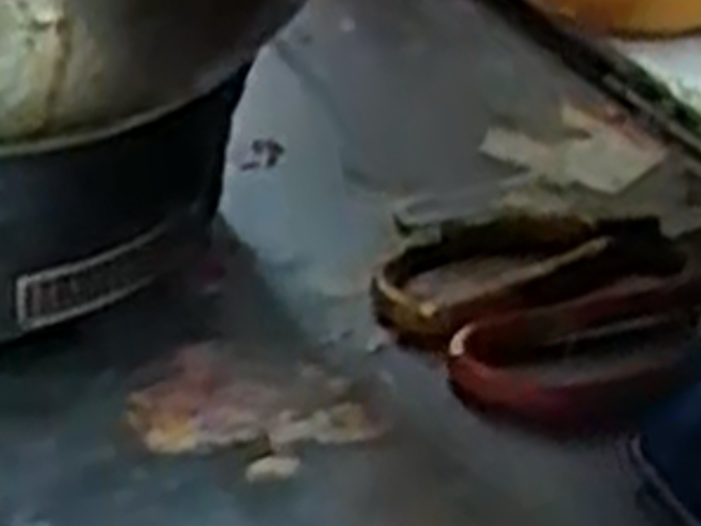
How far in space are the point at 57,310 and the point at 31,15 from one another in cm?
13.0

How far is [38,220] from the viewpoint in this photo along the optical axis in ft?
1.721

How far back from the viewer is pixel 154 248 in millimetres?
579

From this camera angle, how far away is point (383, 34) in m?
0.783

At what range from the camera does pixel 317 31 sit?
75.3 cm

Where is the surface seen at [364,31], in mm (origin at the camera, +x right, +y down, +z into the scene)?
(6, -95, 777)

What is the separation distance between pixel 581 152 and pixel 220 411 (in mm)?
215

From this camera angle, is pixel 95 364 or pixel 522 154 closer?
pixel 95 364

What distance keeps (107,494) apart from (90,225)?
79 millimetres

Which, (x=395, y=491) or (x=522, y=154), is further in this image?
(x=522, y=154)

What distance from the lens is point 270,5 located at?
0.517m

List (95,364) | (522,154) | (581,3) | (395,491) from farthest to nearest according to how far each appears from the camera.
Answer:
(522,154) > (95,364) > (395,491) > (581,3)

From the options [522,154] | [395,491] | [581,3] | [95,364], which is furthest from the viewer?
[522,154]

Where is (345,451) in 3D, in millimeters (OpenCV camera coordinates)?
(-1, 53, 539)

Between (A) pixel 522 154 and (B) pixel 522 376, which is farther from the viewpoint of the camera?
(A) pixel 522 154

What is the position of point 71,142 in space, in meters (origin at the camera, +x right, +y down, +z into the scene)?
(-0.074, -0.032, 0.510)

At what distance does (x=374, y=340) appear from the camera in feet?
1.929

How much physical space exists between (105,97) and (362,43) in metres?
0.287

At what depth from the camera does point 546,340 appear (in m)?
0.584

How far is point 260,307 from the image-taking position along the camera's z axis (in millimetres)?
597

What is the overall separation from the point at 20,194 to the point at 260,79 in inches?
8.16

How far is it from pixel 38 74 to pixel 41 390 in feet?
0.412

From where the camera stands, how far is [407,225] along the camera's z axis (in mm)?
640
